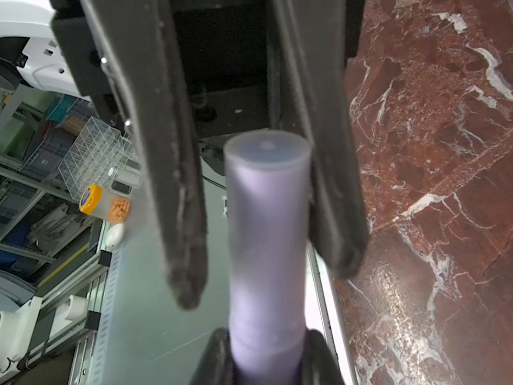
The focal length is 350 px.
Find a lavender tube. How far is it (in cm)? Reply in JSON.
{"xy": [281, 255], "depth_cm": 6.7}
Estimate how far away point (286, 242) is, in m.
0.07
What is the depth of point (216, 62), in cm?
12.4
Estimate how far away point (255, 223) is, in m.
0.07
